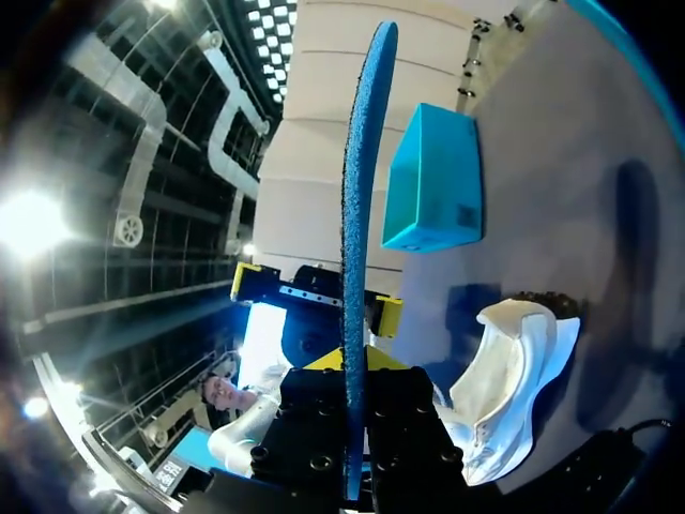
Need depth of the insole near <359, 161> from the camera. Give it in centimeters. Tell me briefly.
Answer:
Somewhere near 6 cm.
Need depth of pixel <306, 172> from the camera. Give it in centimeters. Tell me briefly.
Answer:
Somewhere near 179 cm.
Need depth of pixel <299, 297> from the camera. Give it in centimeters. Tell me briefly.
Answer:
Somewhere near 21 cm.
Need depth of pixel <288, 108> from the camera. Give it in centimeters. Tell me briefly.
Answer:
Somewhere near 184 cm.
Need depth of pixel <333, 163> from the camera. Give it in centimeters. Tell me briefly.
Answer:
Somewhere near 183 cm.
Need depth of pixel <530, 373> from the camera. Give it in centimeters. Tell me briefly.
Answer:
Somewhere near 15 cm.
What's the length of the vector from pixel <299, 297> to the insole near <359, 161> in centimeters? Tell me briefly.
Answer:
Looks like 18 cm.
